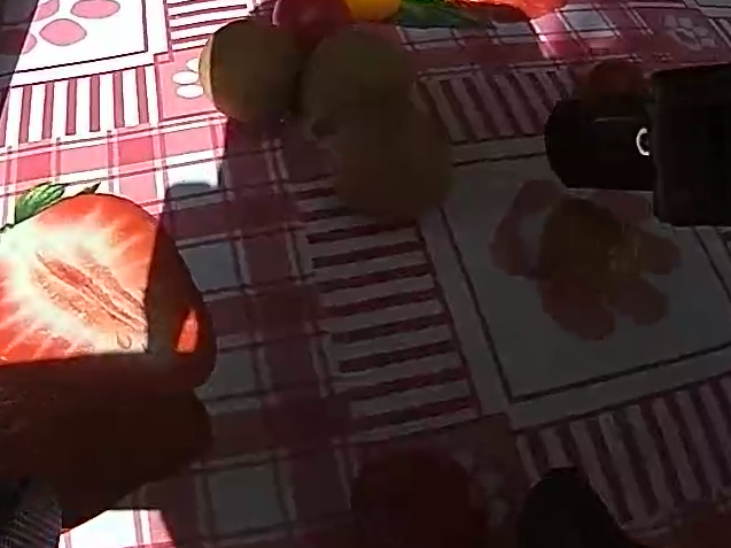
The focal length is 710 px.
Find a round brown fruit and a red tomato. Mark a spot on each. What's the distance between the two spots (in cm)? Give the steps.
Round brown fruit: at (250, 61), depth ≈ 15.9 cm
Red tomato: at (308, 9), depth ≈ 17.4 cm
Gap in the image plane ≈ 2.4 cm
Depth gap = 17.4 - 15.9 = 1.5 cm
Total distance = √(gap in the image plane² + depth gap²) = √(2.4² + 1.5²) = 2.8 cm
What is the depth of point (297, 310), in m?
0.145
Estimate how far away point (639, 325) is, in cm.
14.1
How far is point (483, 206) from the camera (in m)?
0.159
